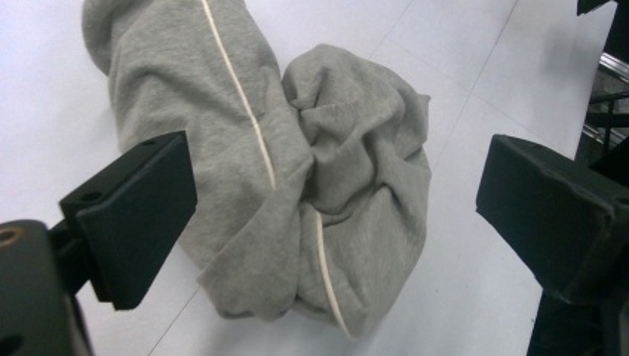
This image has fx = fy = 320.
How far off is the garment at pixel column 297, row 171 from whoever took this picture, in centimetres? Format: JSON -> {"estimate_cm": 13.8}
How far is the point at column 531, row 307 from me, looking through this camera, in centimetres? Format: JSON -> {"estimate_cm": 22.2}
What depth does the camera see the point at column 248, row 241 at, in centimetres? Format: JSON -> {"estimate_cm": 13.3}
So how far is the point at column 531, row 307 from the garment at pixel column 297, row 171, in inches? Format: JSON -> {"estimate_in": 8.0}
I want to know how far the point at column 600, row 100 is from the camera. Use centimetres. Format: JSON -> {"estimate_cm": 103.3}
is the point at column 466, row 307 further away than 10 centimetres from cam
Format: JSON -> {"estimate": true}
